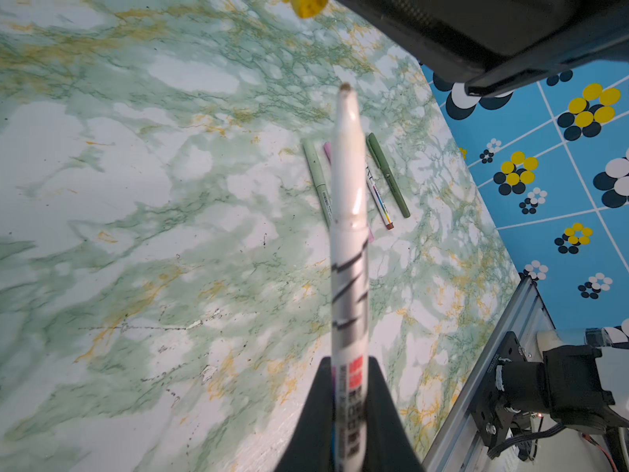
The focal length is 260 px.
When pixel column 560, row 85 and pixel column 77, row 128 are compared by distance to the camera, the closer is pixel column 77, row 128.
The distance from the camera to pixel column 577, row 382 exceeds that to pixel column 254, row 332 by 6.6 cm.
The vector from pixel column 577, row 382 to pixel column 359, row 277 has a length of 43.9 cm.
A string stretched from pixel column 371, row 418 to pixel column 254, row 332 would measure 18.8 cm.
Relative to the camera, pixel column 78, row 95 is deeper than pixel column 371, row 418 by 15.5 cm.
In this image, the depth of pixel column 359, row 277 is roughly 6.2 cm.
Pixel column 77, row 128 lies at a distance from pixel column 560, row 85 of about 73.5 cm.
